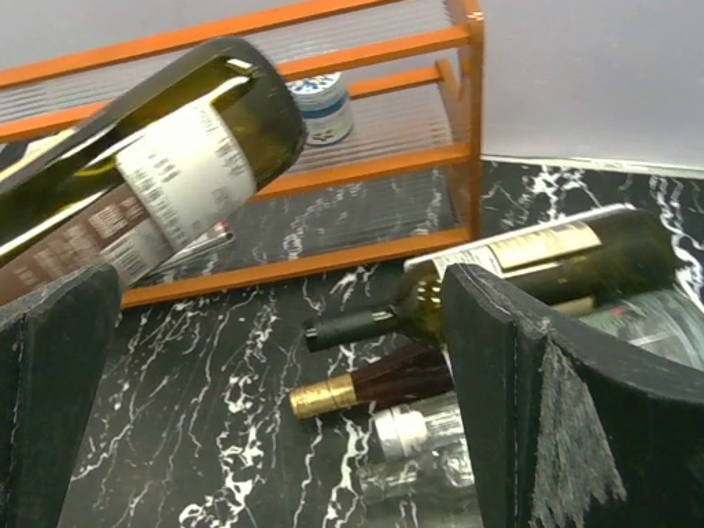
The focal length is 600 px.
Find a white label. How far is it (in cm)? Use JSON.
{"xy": [183, 165], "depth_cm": 23.8}
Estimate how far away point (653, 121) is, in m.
0.69
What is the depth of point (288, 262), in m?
0.69
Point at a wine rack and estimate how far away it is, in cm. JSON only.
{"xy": [393, 33], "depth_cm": 49.5}
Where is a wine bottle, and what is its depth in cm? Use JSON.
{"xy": [122, 185], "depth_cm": 23.3}
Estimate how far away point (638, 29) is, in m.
0.62
